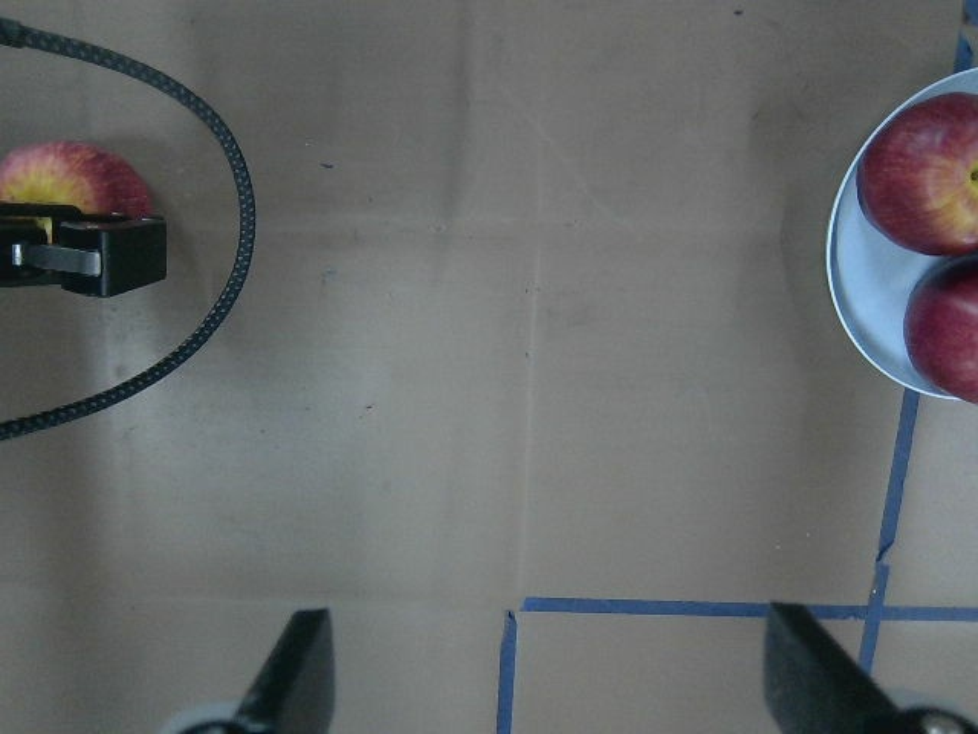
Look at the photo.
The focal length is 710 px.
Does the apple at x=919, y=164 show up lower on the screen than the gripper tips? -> no
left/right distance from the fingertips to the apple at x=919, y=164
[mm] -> right by 190mm
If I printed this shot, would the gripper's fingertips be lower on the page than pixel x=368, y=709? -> no
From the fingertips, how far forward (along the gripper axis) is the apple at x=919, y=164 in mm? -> 192mm
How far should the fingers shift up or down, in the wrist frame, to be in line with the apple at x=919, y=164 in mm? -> up by 134mm
